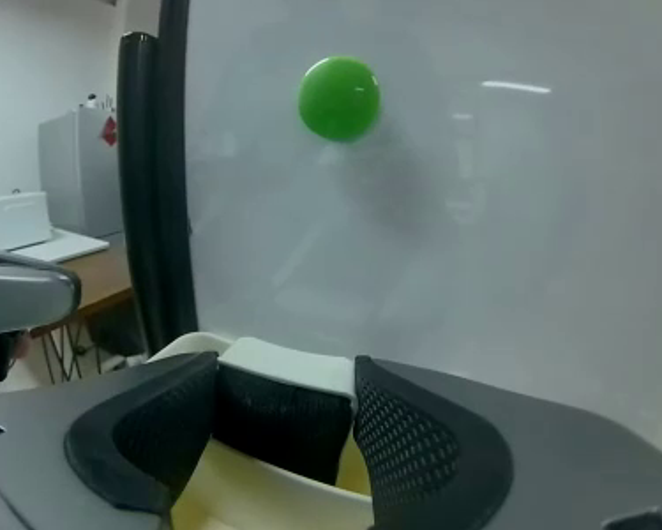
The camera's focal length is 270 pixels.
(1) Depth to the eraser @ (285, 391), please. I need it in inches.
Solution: 4 in
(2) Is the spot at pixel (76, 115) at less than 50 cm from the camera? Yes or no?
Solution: no
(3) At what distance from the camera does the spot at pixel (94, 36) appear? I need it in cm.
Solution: 130 cm
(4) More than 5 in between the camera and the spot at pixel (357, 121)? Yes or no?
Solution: no
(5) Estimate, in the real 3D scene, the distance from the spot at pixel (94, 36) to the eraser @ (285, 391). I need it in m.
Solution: 3.21 m
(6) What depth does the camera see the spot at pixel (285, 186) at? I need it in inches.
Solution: 4 in
